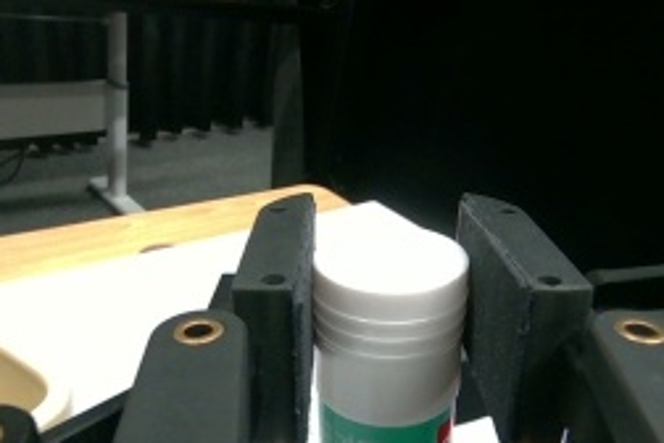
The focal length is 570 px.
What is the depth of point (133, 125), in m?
2.293
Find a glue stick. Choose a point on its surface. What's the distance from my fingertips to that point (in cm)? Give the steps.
Where the fingertips would meet: pixel (399, 279), depth ≈ 11.2 cm
Glue stick: pixel (388, 283), depth ≈ 8.6 cm
Forward = object depth - fingertip depth = 8.6 - 11.2 = -2.6 cm
Right of the fingertips ≈ -0.4 cm
Down from the fingertips ≈ 0.0 cm
Distance = √(forward² + right² + down²) = √((-2.6)² + (-0.4)² + 0.0²) = 2.6 cm
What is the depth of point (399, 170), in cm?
134.4
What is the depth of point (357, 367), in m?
0.090
